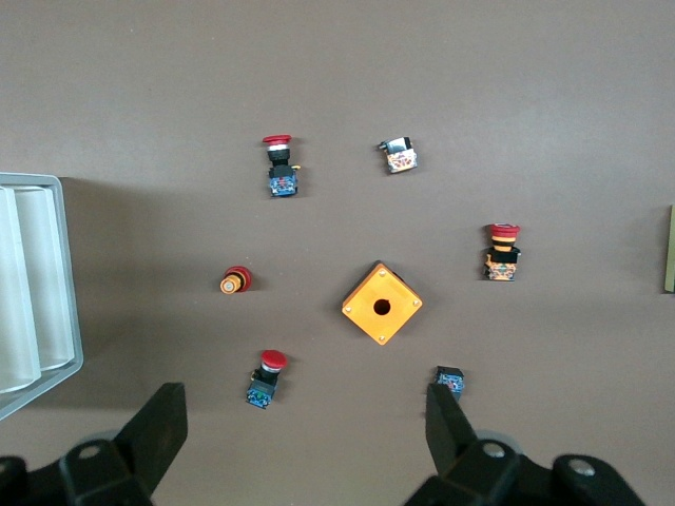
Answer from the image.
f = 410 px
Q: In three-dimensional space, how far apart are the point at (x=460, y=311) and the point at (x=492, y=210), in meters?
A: about 0.148 meters
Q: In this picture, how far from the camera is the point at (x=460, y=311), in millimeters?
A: about 581 millimeters
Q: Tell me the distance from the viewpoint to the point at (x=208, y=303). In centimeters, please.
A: about 59.1 centimeters
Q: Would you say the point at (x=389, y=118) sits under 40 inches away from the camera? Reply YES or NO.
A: YES
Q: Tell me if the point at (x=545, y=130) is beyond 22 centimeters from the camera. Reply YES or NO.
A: YES
